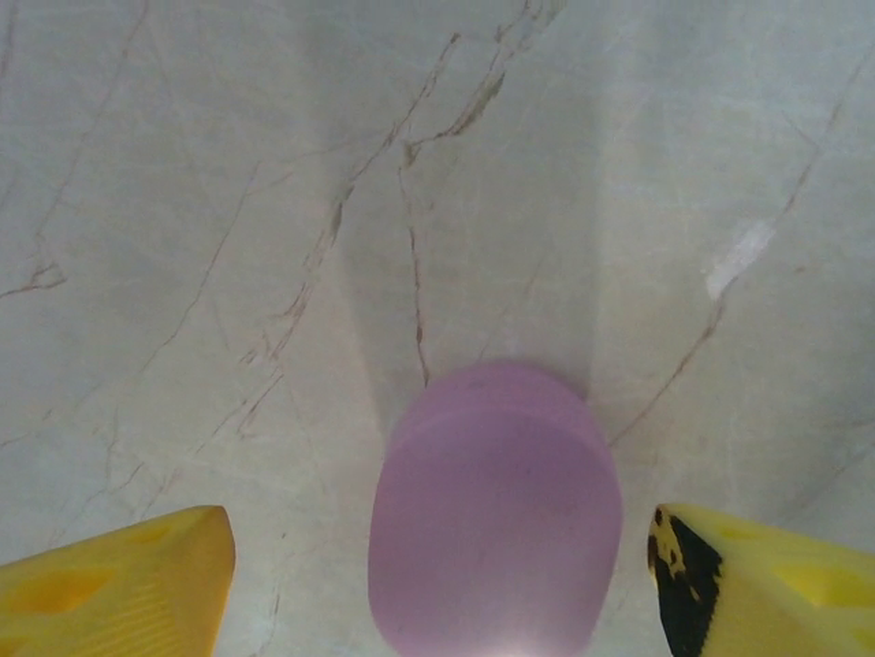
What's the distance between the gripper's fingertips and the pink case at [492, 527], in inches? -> ~0.5 inches
